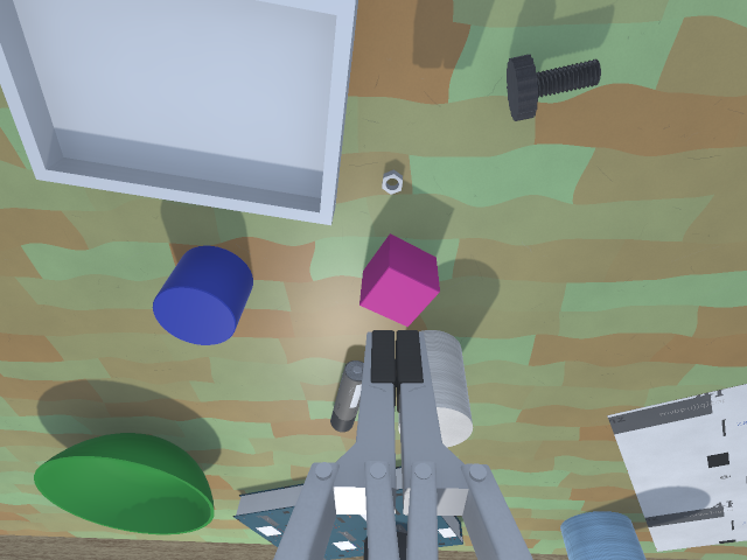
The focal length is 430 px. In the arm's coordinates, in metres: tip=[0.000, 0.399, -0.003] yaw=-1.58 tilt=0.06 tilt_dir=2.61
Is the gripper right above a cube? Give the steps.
Cube: pixel (399, 281)
Going straight down, the gripper lands at: (396, 234)
Error right in the picture ≈ 0.002 m
Error up in the picture ≈ -0.008 m
Picture right, in the arm's axes = (cos(yaw), sin(yaw)) = (cos(-1.58), sin(-1.58)) = (-0.009, -1.000)
Picture up, in the arm's axes = (-sin(yaw), cos(yaw)) = (1.000, -0.009)
Move = error right · picture right + error up · picture up = 0.002 · (-0.009, -1.000) + (-0.008) · (1.000, -0.009) = (-0.008, -0.002) m
Goal = tip + move = (0.000, 0.399) + (-0.008, -0.002) = (-0.008, 0.397) m
Distance to move = √((-0.008)² + (-0.002)²) = 0.008 m
Lined up (within 0.02 m)? 0.008 < 0.02, so yes
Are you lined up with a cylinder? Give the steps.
Cylinder: pixel (448, 386)
Going straight down, the gripper lands at: (396, 234)
Error right in the picture ≈ 0.033 m
Error up in the picture ≈ -0.075 m
Picture right, in the arm's axes = (cos(yaw), sin(yaw)) = (cos(-1.58), sin(-1.58)) = (-0.009, -1.000)
Picture up, in the arm's axes = (-sin(yaw), cos(yaw)) = (1.000, -0.009)
Move = error right · picture right + error up · picture up = 0.033 · (-0.009, -1.000) + (-0.075) · (1.000, -0.009) = (-0.075, -0.032) m
Goal = tip + move = (0.000, 0.399) + (-0.075, -0.032) = (-0.075, 0.367) m
Distance to move = √((-0.075)² + (-0.032)²) = 0.082 m
Lined up (within 0.02 m)? 0.082 ≥ 0.02, so no
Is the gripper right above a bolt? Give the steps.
Bolt: pixel (545, 83)
Going straight down, the gripper lands at: (396, 234)
Error right in the picture ≈ 0.057 m
Error up in the picture ≈ 0.082 m
Picture right, in the arm's axes = (cos(yaw), sin(yaw)) = (cos(-1.58), sin(-1.58)) = (-0.009, -1.000)
Picture up, in the arm's axes = (-sin(yaw), cos(yaw)) = (1.000, -0.009)
Move = error right · picture right + error up · picture up = 0.057 · (-0.009, -1.000) + 0.082 · (1.000, -0.009) = (0.081, -0.058) m
Goal = tip + move = (0.000, 0.399) + (0.081, -0.058) = (0.081, 0.341) m
Distance to move = √(0.081² + (-0.058)²) = 0.100 m
Lined up (within 0.02 m)? 0.100 ≥ 0.02, so no
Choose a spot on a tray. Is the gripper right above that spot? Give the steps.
Tray: pixel (184, 98)
Going straight down, the gripper lands at: (396, 234)
Error right in the picture ≈ -0.096 m
Error up in the picture ≈ 0.071 m
Picture right, in the arm's axes = (cos(yaw), sin(yaw)) = (cos(-1.58), sin(-1.58)) = (-0.009, -1.000)
Picture up, in the arm's axes = (-sin(yaw), cos(yaw)) = (1.000, -0.009)
Move = error right · picture right + error up · picture up = -0.096 · (-0.009, -1.000) + 0.071 · (1.000, -0.009) = (0.072, 0.095) m
Goal = tip + move = (0.000, 0.399) + (0.072, 0.095) = (0.072, 0.494) m
Distance to move = √(0.072² + 0.095²) = 0.119 m
Lined up (within 0.02 m)? 0.119 ≥ 0.02, so no
